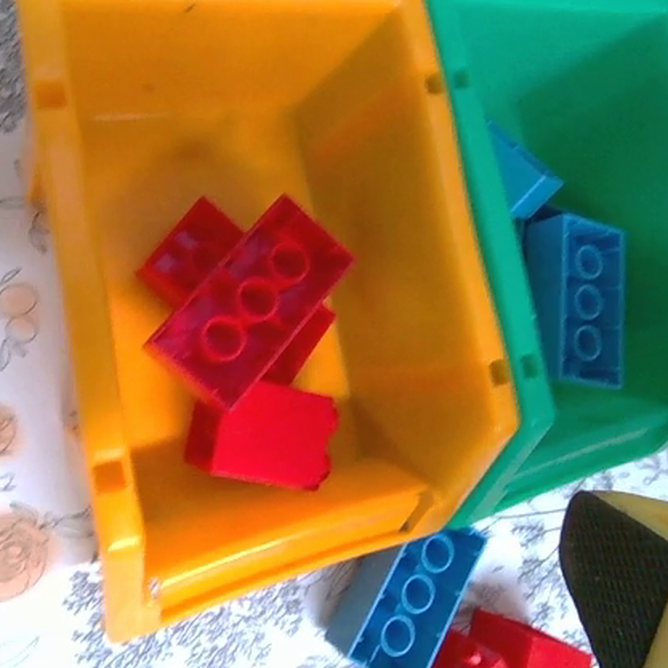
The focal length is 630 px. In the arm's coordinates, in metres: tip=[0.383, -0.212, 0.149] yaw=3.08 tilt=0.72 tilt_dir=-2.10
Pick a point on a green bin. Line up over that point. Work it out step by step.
Green bin: at (665, 135)
Where the gripper would land: (115, 460)
Offset right in the image ≈ 0.196 m
Offset up in the image ≈ 0.117 m
Image right, in the arm's axes = (cos(yaw), sin(yaw)) = (cos(3.08), sin(3.08)) = (-0.998, 0.062)
Image up, in the arm's axes = (-sin(yaw), cos(yaw)) = (-0.062, -0.998)
Move = offset right × image right + offset up × image up = 0.196 × (-0.998, 0.062) + 0.117 × (-0.062, -0.998) = (-0.203, -0.105) m
Target = tip + move = (0.383, -0.212) + (-0.203, -0.105) = (0.180, -0.317) m
Distance to move = √((-0.203)² + (-0.105)²) = 0.229 m
Lined up before moving (within 0.02 m)? 0.229 ≥ 0.02, so no
